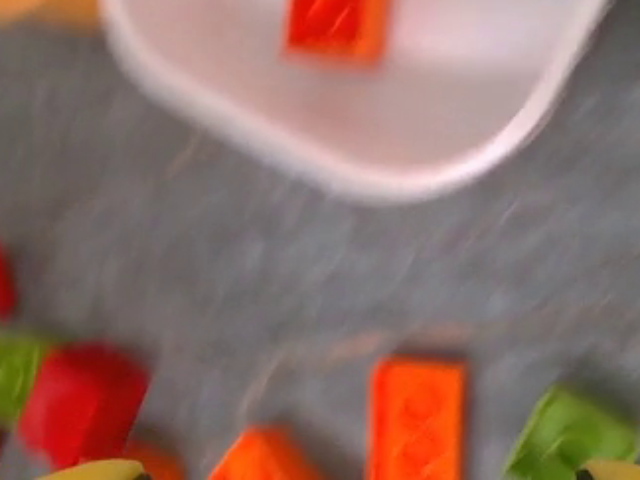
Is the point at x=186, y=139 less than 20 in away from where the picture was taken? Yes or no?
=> yes
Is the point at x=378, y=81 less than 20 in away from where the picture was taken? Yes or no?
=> yes
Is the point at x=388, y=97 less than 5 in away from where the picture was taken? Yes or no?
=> no
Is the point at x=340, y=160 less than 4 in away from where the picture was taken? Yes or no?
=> no
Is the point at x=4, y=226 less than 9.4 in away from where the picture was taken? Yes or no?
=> no
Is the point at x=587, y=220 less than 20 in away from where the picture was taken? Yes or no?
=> yes
